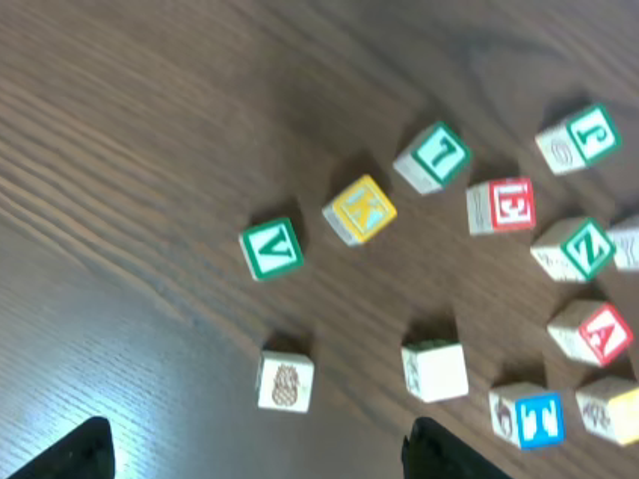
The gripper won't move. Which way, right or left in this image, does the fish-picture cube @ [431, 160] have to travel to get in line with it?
Left
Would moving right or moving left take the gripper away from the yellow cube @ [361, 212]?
Left
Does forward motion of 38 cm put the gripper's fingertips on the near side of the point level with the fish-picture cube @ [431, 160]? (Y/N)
N
